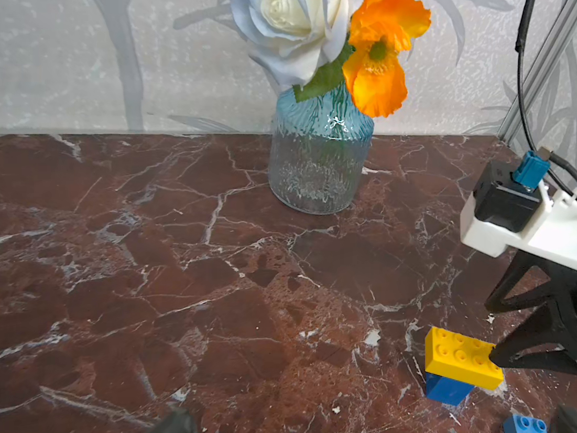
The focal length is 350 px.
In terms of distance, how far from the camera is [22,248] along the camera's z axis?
386 mm

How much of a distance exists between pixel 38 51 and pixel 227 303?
0.371 m

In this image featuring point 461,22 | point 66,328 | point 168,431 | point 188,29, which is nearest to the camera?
point 168,431

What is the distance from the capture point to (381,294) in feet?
1.279

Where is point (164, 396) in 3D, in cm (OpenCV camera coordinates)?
(-9.0, 12.9, 29.8)

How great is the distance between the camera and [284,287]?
38.3 centimetres

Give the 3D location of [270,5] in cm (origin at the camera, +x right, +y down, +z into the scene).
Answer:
(-0.8, -10.5, 19.8)

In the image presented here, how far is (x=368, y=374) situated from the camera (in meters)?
0.320

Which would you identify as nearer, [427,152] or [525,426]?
[525,426]

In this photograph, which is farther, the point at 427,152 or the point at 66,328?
the point at 427,152

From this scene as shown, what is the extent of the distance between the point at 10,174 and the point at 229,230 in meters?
0.228

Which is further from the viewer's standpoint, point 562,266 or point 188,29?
point 188,29

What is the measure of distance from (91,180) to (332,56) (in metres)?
0.359

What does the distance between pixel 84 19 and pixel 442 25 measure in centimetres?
54.3

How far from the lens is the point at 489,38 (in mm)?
657

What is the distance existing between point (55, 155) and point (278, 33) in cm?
38.2

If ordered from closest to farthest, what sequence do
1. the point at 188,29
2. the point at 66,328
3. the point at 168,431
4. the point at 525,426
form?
the point at 168,431
the point at 525,426
the point at 66,328
the point at 188,29

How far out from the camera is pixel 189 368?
0.314m

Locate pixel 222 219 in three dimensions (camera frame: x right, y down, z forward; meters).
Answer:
(-0.071, 0.004, 0.445)

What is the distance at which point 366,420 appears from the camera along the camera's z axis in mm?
290

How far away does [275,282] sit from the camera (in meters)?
0.386

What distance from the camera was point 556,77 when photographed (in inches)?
27.44

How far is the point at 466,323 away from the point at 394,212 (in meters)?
0.184
